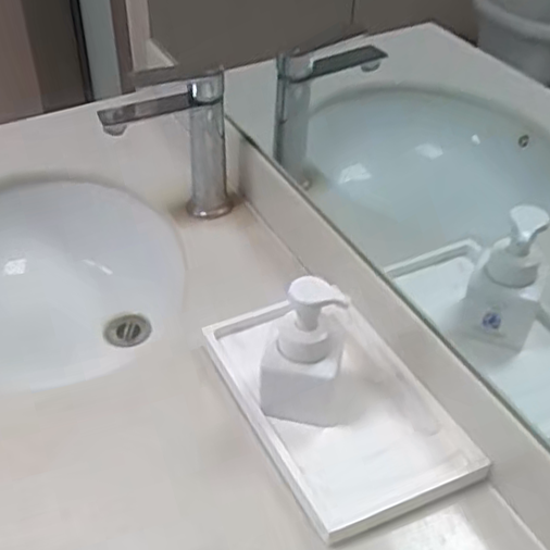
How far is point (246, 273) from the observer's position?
0.860 m

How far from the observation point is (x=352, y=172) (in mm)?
1189

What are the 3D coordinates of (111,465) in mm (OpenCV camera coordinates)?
(-152, 177, 652)

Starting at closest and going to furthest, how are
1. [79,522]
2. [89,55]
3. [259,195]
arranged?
[79,522], [259,195], [89,55]

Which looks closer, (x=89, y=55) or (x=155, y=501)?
(x=155, y=501)

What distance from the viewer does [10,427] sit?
0.686 meters

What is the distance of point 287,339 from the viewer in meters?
0.651

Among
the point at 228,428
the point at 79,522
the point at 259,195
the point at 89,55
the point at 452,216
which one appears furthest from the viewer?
the point at 89,55

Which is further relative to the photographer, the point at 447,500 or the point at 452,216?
the point at 452,216

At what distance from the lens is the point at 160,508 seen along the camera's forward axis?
61.9cm

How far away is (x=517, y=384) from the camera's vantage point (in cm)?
72.5

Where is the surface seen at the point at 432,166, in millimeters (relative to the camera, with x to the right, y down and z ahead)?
(237, -163, 1169)

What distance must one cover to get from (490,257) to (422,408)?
163 mm

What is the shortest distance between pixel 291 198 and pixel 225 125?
12.5 cm

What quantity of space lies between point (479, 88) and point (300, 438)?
716mm

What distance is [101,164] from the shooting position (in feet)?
3.901

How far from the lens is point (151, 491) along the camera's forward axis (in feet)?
2.068

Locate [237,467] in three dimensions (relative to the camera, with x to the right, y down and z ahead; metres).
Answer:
(-0.035, 0.175, 0.646)

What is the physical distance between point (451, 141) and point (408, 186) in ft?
0.296

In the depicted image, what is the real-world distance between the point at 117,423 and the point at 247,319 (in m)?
0.175

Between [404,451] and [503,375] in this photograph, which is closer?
[404,451]

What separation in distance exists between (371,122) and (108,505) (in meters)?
0.782

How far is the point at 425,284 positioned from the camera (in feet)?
2.830
